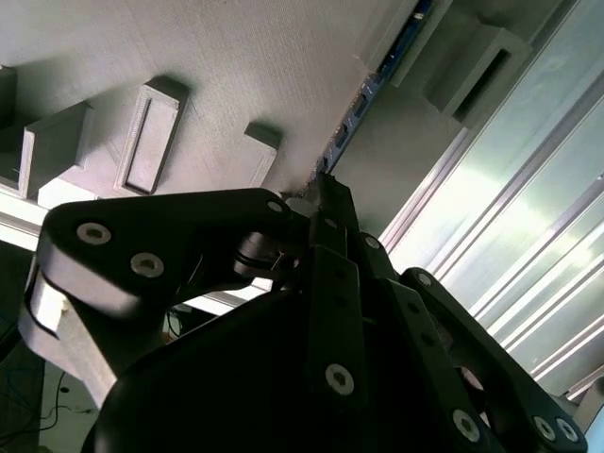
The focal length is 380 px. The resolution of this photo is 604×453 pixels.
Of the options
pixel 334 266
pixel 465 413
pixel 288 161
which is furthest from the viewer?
pixel 288 161

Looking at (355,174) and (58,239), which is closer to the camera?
(58,239)

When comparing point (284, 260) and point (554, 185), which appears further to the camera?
point (554, 185)

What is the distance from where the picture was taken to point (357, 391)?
0.066m

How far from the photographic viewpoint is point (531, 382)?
9.6 centimetres

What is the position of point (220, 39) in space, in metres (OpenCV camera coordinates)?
(-0.034, -0.078, 0.157)

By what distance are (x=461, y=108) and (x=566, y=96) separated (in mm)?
62

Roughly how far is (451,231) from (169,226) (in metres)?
0.170

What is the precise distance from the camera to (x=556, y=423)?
0.284ft

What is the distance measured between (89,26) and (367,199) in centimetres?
14.8

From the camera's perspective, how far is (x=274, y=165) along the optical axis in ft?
0.614

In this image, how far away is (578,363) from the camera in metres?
0.265

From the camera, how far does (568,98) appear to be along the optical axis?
0.561 feet

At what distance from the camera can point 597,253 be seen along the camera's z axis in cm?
21.5

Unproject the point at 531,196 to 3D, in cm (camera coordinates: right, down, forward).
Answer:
(12.3, -1.4, 19.8)

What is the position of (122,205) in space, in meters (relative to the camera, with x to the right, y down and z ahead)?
(-0.042, -0.004, 0.087)

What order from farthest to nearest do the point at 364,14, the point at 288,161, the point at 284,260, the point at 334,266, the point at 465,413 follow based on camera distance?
the point at 288,161 > the point at 364,14 > the point at 284,260 > the point at 334,266 > the point at 465,413

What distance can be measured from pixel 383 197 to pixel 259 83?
0.084 meters

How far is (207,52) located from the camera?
160 millimetres

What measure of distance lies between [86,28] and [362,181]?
0.141 metres

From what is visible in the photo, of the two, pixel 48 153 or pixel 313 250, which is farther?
pixel 48 153

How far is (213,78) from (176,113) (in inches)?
0.90

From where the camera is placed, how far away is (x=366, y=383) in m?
0.069
